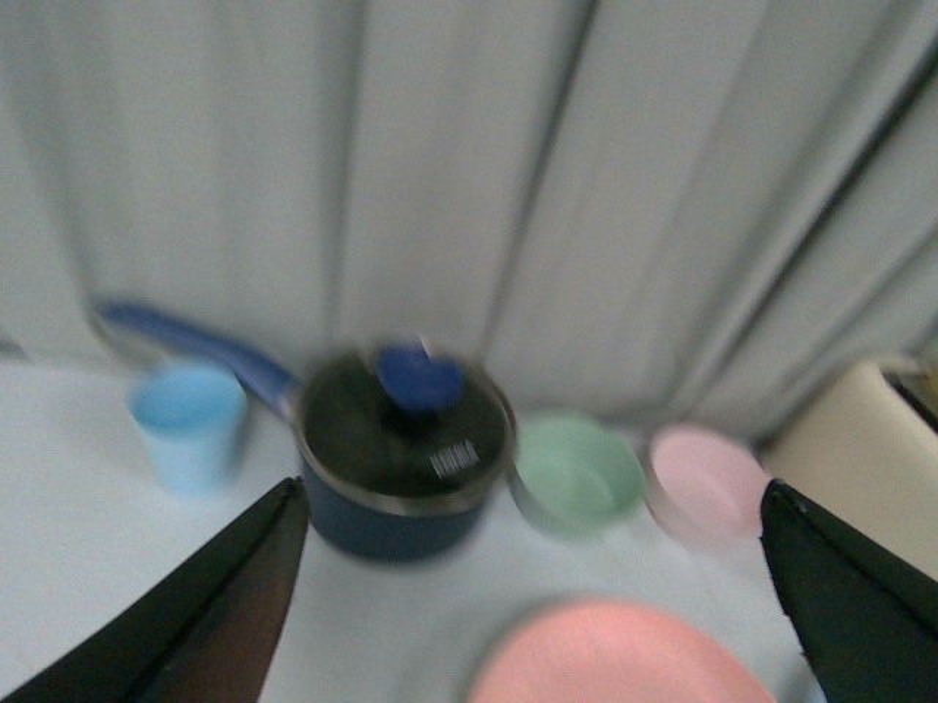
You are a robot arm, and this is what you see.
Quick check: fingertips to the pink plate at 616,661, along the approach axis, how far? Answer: 16.9 cm.
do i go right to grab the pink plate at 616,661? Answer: Yes.
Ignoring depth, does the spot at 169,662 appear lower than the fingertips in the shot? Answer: Yes.
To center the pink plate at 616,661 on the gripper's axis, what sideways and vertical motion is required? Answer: Right 9.4 cm, down 31.6 cm.
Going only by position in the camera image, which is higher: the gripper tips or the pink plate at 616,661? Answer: The gripper tips.
